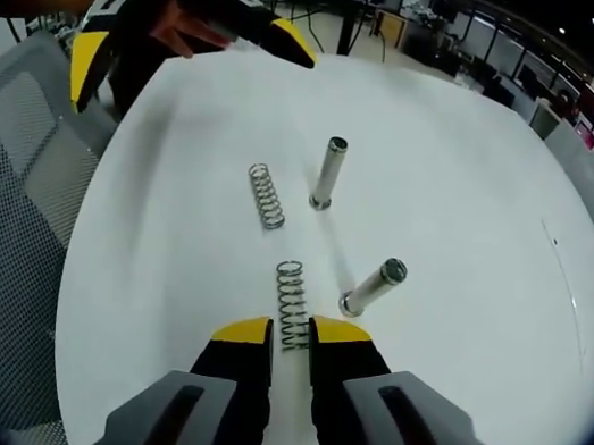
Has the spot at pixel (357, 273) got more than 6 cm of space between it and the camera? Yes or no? Yes.
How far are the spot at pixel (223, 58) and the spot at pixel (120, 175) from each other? ~31.0 cm.
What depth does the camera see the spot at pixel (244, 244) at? ~15.3 cm.
